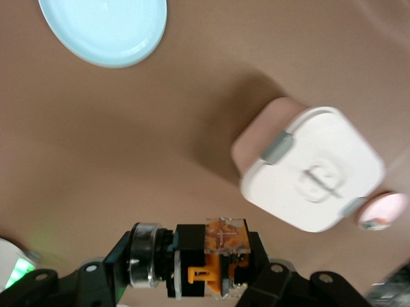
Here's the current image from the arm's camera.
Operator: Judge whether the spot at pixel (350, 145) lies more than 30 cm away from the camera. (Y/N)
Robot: Y
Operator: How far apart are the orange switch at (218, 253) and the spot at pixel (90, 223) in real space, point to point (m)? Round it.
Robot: 0.59 m
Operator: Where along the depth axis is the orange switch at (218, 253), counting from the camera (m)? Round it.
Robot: 0.12 m
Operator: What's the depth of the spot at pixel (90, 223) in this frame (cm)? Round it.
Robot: 62 cm
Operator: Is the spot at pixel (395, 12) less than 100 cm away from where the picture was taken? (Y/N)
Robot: Y
